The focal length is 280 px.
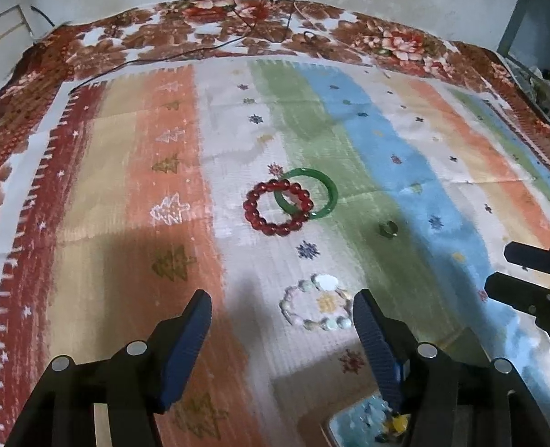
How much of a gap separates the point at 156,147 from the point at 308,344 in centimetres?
30.3

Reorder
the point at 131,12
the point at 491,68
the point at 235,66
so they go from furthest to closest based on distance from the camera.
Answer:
the point at 491,68 > the point at 131,12 > the point at 235,66

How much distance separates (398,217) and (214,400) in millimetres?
285

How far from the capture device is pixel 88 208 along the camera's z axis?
0.895 feet

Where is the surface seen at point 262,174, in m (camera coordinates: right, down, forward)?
(-0.015, -0.059, 0.335)

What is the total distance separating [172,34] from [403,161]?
0.66 meters

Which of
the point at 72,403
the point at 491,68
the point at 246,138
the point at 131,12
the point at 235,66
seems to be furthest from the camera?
the point at 491,68

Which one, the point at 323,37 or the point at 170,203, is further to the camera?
the point at 323,37

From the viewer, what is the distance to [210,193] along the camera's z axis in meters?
0.30

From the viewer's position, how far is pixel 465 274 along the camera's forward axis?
0.28 m

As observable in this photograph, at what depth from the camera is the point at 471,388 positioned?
5.6 cm

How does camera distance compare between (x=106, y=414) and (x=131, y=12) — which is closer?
(x=106, y=414)

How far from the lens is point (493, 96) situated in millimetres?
771

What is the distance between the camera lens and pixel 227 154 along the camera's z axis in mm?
347

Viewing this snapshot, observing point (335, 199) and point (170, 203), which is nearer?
point (170, 203)

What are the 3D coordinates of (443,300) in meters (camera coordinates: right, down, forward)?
(0.186, 0.084, 0.259)

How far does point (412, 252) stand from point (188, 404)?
0.28 meters

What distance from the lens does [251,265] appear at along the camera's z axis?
10.21 inches

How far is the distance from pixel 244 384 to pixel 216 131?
1.059 feet

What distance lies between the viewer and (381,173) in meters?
0.37

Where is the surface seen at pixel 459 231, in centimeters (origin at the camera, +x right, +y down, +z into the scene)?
(25.4, 1.0, 32.3)

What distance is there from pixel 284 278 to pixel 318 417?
0.426ft

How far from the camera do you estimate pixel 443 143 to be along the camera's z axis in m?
0.46
